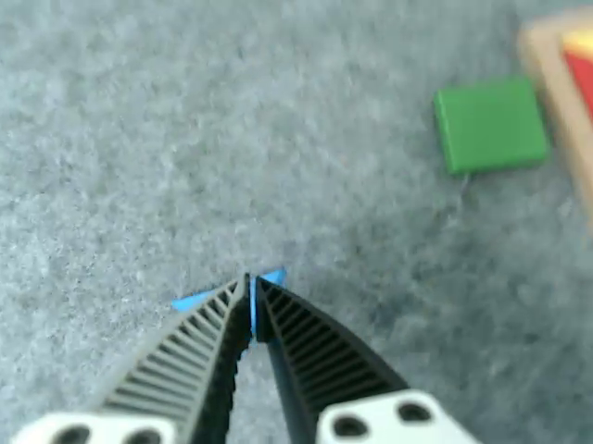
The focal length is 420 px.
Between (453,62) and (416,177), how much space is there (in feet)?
0.173

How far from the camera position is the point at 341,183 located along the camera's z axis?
6.88 inches

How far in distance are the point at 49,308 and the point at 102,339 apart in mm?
28

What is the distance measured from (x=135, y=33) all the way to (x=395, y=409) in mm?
201

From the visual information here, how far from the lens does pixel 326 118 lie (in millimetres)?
181

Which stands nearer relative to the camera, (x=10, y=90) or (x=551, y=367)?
(x=551, y=367)

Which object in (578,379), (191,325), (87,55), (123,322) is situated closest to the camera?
(191,325)

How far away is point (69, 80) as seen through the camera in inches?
7.92

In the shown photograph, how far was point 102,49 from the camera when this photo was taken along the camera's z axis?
0.202 m

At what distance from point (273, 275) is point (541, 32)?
0.147 metres

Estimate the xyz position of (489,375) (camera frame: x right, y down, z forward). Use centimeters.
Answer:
(7.1, 5.5, 15.4)

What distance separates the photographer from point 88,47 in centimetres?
20.3

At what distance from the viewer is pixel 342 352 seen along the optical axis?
0.303 feet

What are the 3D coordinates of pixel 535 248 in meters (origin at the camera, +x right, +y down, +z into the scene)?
(0.091, 0.009, 0.160)

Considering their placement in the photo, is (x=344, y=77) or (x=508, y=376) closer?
(x=508, y=376)

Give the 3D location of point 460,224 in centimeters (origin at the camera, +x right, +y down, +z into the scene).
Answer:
(6.5, 0.0, 16.5)

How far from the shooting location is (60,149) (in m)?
0.195

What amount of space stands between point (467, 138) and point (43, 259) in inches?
7.33

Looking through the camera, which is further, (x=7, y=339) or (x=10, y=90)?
(x=10, y=90)

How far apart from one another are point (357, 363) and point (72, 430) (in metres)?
0.054

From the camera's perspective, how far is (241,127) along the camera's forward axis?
0.186 meters

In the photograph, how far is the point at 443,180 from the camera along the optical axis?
0.169 metres

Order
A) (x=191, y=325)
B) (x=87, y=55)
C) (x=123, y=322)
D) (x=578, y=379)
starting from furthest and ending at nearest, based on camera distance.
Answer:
(x=87, y=55) > (x=123, y=322) > (x=578, y=379) > (x=191, y=325)
